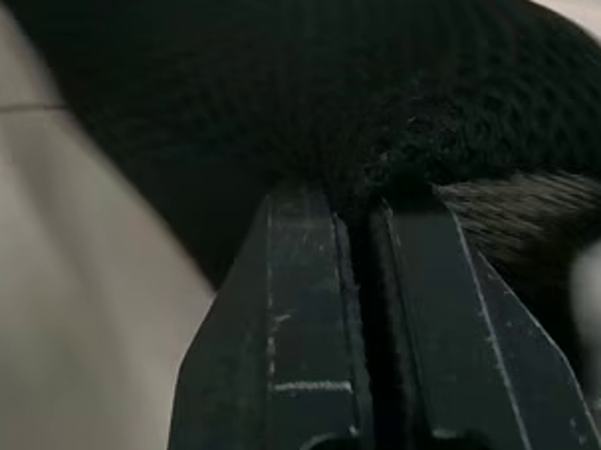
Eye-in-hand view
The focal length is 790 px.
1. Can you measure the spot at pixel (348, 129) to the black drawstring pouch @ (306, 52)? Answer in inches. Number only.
0.7
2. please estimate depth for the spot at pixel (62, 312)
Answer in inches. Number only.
6.6
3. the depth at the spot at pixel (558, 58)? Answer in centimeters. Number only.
10.5
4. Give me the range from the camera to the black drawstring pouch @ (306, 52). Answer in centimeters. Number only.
10.8
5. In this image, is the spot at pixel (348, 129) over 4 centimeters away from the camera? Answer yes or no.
yes
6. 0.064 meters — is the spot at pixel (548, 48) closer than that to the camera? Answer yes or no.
no
